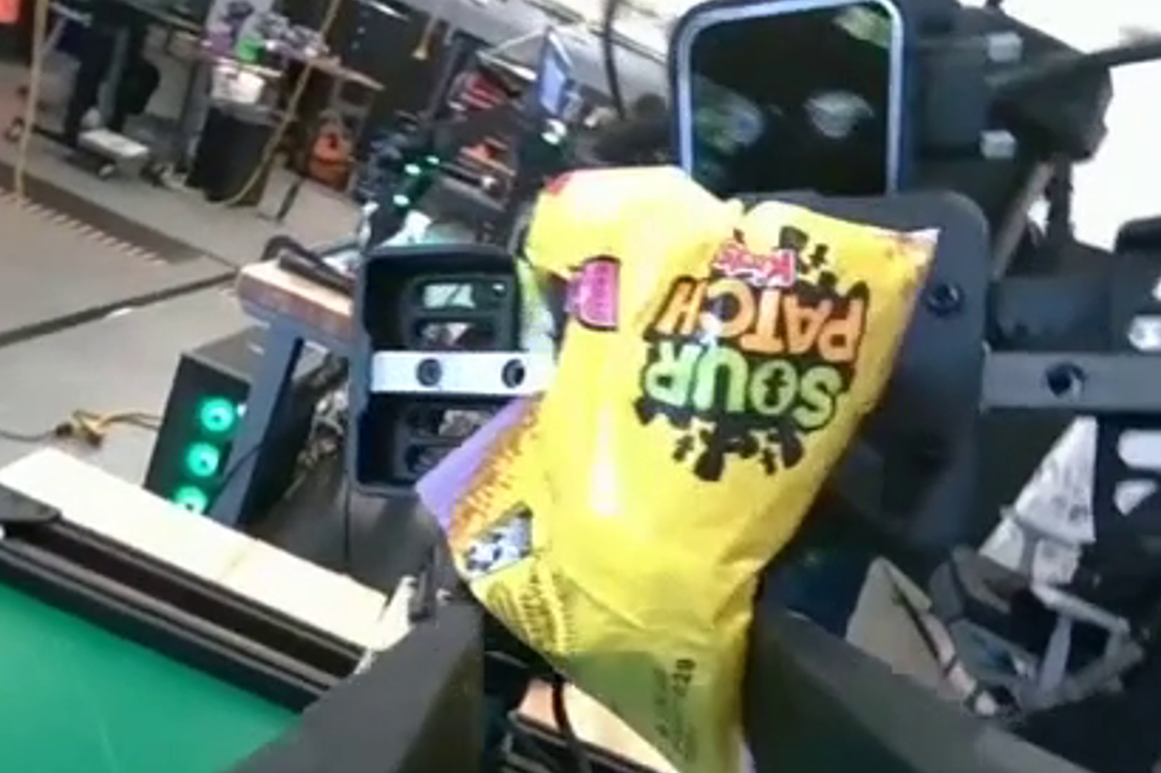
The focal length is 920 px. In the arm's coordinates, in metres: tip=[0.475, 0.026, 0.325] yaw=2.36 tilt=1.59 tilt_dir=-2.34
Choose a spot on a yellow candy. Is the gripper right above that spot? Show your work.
Yellow candy: at (715, 397)
Going straight down, the gripper lands at: (620, 649)
Error right in the picture ≈ -0.003 m
Error up in the picture ≈ 0.000 m
Picture right, in the arm's axes = (cos(yaw), sin(yaw)) = (cos(2.36), sin(2.36)) = (-0.710, 0.704)
Picture up, in the arm's axes = (-sin(yaw), cos(yaw)) = (-0.704, -0.710)
Move = error right × picture right + error up × picture up = -0.003 × (-0.710, 0.704) + 0.000 × (-0.704, -0.710) = (0.002, -0.002) m
New position = tip + move = (0.475, 0.026) + (0.002, -0.002) = (0.477, 0.024) m
Length of the move = √(0.002² + (-0.002)²) = 0.003 m
Lined up (within 0.02 m)? 0.003 < 0.02, so yes
